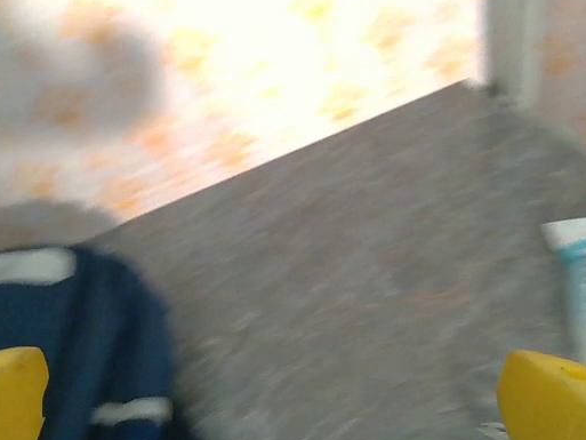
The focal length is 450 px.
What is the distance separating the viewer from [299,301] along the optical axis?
0.387 m

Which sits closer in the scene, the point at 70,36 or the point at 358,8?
the point at 70,36

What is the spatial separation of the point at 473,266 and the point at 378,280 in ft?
0.248

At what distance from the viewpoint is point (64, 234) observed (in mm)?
536

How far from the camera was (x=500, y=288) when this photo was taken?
345mm

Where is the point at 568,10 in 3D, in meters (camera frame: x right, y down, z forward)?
(0.275, -0.209, 0.447)

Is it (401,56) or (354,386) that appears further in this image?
(401,56)

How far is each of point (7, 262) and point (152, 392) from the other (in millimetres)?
177

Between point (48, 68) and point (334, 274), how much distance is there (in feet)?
1.115

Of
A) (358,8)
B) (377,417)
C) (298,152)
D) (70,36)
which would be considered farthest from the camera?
(298,152)

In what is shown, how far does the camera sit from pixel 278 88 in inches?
19.80

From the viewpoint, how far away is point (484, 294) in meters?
0.345

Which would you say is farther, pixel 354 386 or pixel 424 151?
pixel 424 151

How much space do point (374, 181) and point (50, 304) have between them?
321 mm

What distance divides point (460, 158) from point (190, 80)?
294 mm

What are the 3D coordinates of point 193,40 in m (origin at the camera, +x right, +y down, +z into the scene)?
(-0.102, -0.183, 0.445)

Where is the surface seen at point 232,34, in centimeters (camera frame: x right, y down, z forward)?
(-6.3, -19.2, 45.3)

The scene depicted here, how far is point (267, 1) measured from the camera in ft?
1.453

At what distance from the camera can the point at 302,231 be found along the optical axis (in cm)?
44.7

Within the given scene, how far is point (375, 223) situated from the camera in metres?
0.428

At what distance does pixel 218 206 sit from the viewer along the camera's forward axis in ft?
1.689

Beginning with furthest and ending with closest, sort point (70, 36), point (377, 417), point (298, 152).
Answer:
point (298, 152), point (70, 36), point (377, 417)
